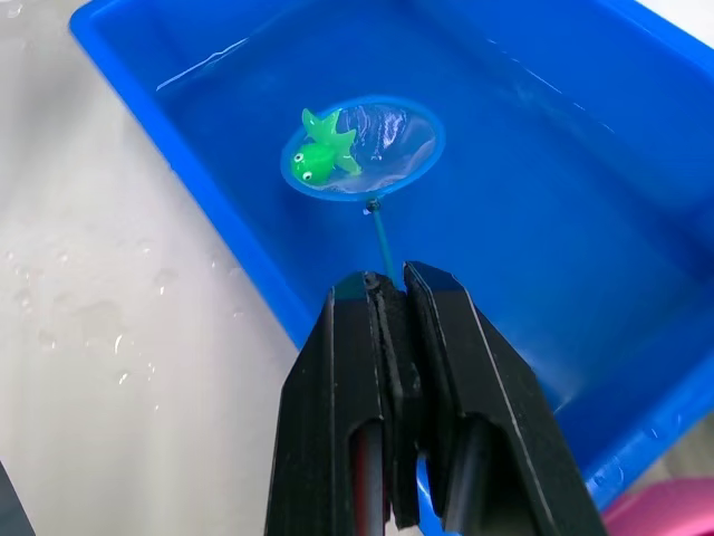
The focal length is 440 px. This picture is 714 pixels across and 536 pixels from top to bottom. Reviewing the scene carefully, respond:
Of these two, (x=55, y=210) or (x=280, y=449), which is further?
(x=55, y=210)

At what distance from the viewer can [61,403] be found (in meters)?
0.208

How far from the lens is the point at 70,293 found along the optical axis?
23.0cm

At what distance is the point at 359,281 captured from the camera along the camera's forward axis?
0.258 feet

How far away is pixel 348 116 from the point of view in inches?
8.21

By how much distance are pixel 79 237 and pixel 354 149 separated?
0.534 ft

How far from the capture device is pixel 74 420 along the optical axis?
20.5 cm

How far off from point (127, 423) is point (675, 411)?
217 millimetres

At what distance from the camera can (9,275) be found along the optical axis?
0.776 ft

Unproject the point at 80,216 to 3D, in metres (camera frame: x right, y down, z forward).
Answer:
(-0.157, -0.027, 0.246)

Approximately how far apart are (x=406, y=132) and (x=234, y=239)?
9.5 centimetres

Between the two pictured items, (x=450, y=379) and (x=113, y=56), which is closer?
(x=450, y=379)

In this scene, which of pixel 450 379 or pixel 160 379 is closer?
pixel 450 379

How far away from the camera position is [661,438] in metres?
0.120

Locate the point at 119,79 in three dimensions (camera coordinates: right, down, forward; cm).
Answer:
(-11.1, -8.6, 20.2)

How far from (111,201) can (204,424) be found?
0.139 m

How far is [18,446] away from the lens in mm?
200

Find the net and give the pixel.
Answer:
[363, 149]
